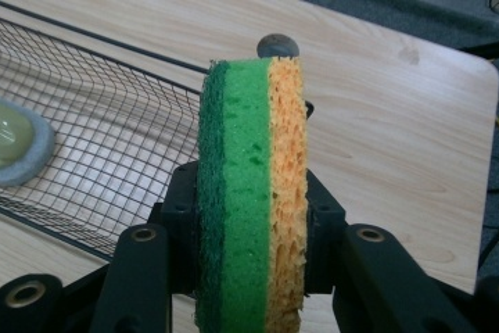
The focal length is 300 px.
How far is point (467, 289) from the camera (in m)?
0.274
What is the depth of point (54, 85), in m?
0.331
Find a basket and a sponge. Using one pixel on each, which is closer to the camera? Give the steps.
Basket: at (119, 113), depth: about 32.3 cm
Sponge: at (252, 135), depth: about 7.2 cm
Depths: 7.2 < 32.3
Closer to the camera: sponge
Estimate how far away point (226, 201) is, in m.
0.069
